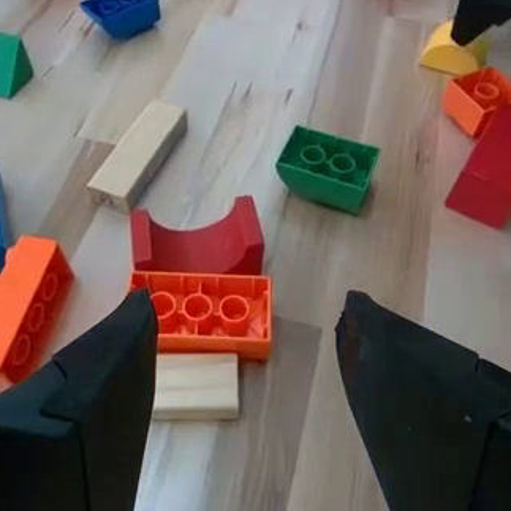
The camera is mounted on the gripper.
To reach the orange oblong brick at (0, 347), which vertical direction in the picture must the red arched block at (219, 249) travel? Down.
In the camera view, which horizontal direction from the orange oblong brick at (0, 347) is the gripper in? Right.
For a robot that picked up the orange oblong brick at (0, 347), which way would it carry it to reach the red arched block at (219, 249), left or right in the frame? Right.
